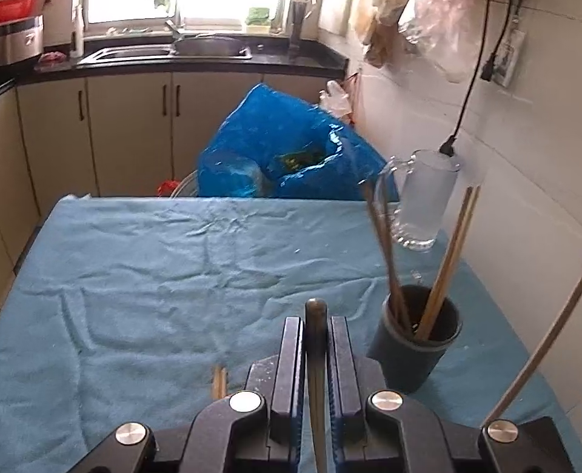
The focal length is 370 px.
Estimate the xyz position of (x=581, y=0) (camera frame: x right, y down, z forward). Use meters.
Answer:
(0.457, -0.380, 0.366)

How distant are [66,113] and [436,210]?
1.495 meters

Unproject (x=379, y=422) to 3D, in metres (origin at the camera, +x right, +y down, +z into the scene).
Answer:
(0.019, 0.042, 0.075)

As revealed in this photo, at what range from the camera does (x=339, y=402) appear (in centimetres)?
8.2

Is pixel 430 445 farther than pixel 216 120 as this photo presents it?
No

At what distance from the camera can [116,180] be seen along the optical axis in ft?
5.122

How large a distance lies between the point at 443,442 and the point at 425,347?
281 mm

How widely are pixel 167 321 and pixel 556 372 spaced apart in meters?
0.613

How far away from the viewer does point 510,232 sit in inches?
24.30

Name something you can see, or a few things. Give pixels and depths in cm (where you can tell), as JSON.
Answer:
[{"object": "wooden chopstick", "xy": [317, 409]}, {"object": "blue cloth", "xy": [138, 287], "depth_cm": 46.0}, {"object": "glass mug", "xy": [425, 205]}, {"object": "blue plastic bag", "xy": [284, 154], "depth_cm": 92.8}, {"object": "dark grey utensil cup", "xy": [413, 342], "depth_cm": 32.4}]

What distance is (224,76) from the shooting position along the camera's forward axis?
139.3cm

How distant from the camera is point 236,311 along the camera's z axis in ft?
1.482

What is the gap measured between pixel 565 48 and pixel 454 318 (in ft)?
1.612

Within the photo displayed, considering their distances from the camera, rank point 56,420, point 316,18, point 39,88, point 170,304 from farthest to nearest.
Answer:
1. point 316,18
2. point 39,88
3. point 170,304
4. point 56,420

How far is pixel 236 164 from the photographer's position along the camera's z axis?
33.50 inches

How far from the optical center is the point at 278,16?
179.4 centimetres

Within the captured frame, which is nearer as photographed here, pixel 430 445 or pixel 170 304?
pixel 430 445

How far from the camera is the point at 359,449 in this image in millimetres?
70
